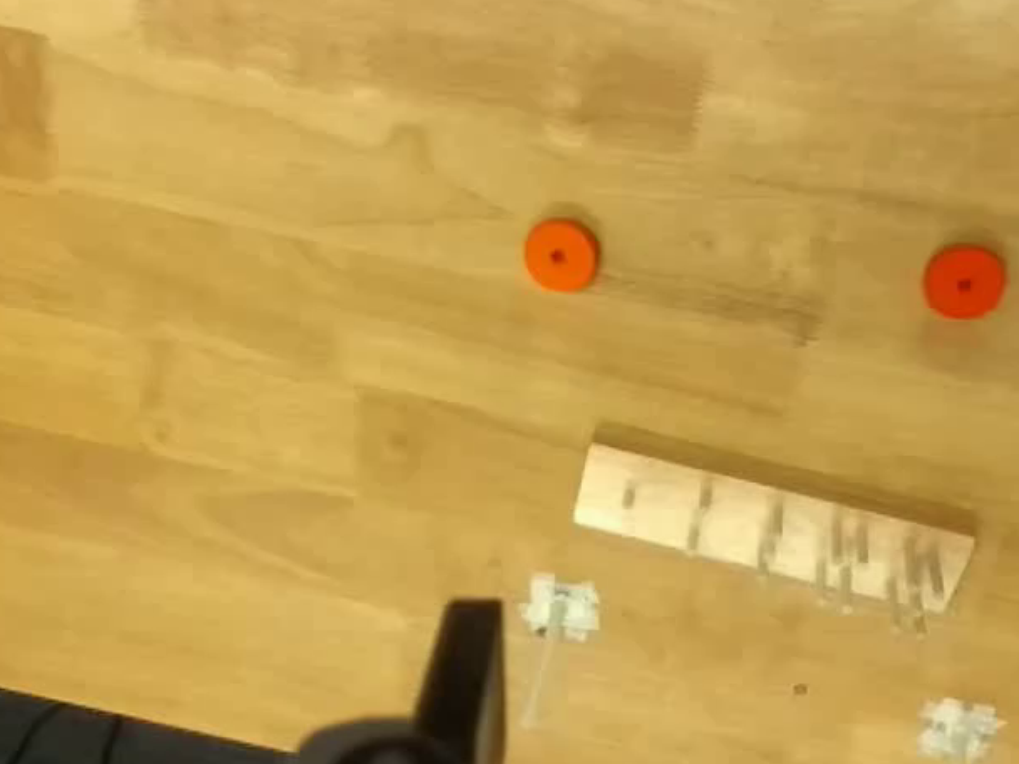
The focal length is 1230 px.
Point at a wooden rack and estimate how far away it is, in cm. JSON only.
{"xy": [664, 500], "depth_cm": 67.8}
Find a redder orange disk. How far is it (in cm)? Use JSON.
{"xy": [966, 283], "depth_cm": 59.4}
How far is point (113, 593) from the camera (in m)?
0.79
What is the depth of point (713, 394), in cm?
65.1
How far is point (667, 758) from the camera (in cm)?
79.6
